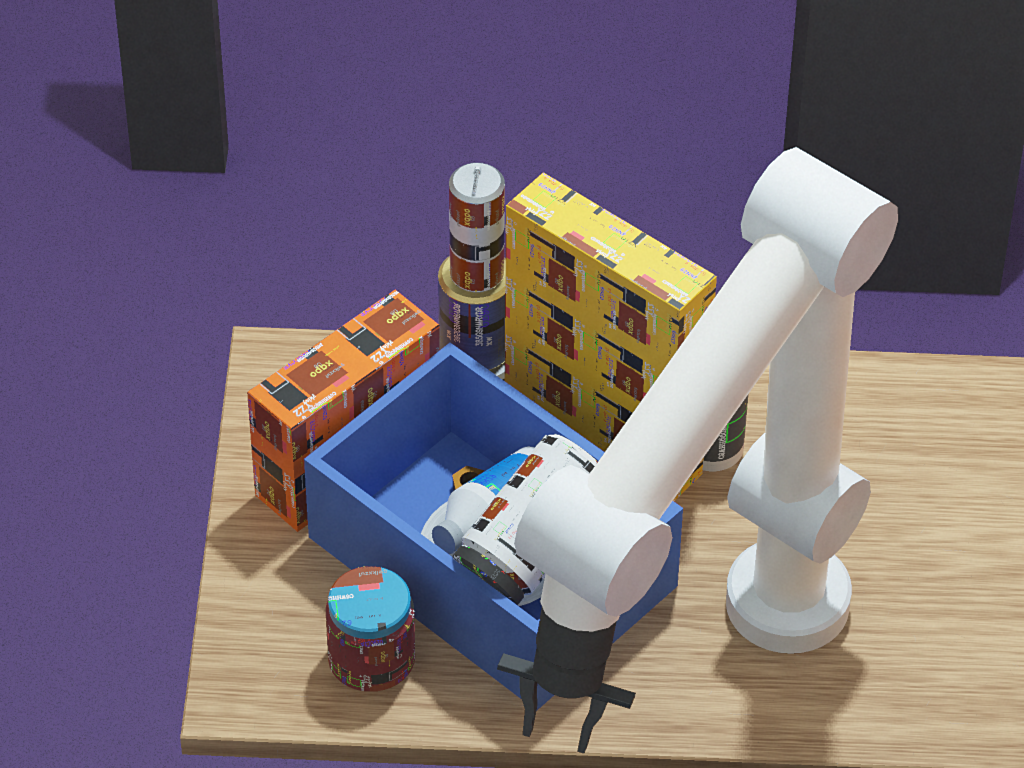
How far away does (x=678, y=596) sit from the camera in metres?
3.48

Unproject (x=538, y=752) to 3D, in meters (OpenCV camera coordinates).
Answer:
(0.025, 0.341, 3.362)

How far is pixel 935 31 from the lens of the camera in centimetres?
450.6

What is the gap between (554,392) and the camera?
139.98 inches

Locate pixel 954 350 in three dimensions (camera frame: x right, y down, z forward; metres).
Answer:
(0.586, -0.044, 4.811)

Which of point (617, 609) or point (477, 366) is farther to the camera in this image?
point (477, 366)

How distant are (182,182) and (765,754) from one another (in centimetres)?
188.3

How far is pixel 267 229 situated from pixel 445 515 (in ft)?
4.90

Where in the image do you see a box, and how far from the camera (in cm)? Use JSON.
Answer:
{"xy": [592, 309], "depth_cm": 342.1}

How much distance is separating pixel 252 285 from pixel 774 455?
1.73 m

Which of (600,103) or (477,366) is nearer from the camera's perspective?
(477,366)

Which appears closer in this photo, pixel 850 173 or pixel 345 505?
pixel 345 505

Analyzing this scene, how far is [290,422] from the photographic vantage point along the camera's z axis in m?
3.41

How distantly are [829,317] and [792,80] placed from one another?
1.80m

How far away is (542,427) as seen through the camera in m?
3.47

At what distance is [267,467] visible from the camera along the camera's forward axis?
137.61 inches

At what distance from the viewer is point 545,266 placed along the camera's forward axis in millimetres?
3430

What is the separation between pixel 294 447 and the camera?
3429 mm
